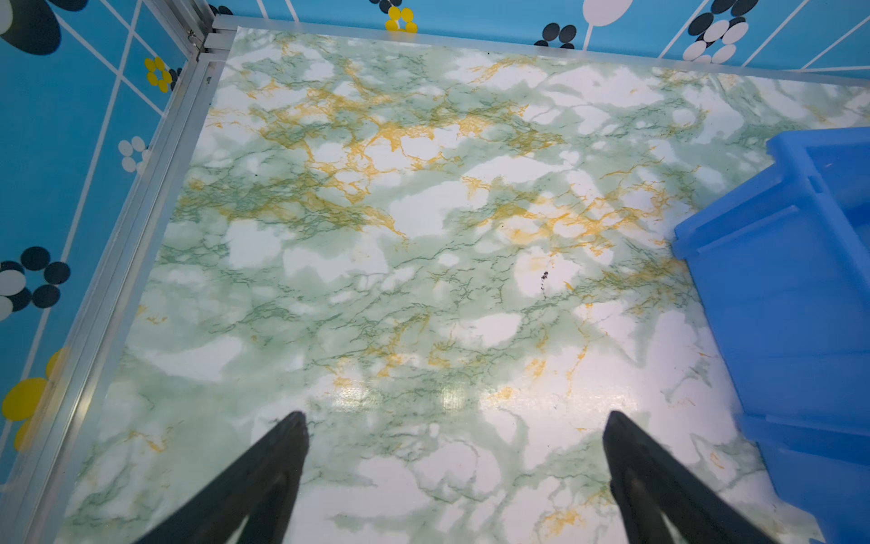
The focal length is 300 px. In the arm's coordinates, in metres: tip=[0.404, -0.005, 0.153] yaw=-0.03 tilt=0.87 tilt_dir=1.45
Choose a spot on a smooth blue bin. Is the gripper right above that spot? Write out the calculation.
Smooth blue bin: at (775, 252)
Where the gripper would land: (423, 411)
Gap right in the image ≈ 0.234 m
Gap up in the image ≈ 0.092 m
Image right, in the arm's axes = (cos(yaw), sin(yaw)) = (cos(-0.03), sin(-0.03)) = (1.000, -0.030)
Image up, in the arm's axes = (-sin(yaw), cos(yaw)) = (0.030, 1.000)
Move = gap right · image right + gap up · image up = 0.234 · (1.000, -0.030) + 0.092 · (0.030, 1.000) = (0.237, 0.085) m
Goal = tip + move = (0.404, -0.005) + (0.237, 0.085) = (0.641, 0.080) m
Distance to move = √(0.237² + 0.085²) = 0.252 m
Lined up (within 0.02 m)? 0.252 ≥ 0.02, so no
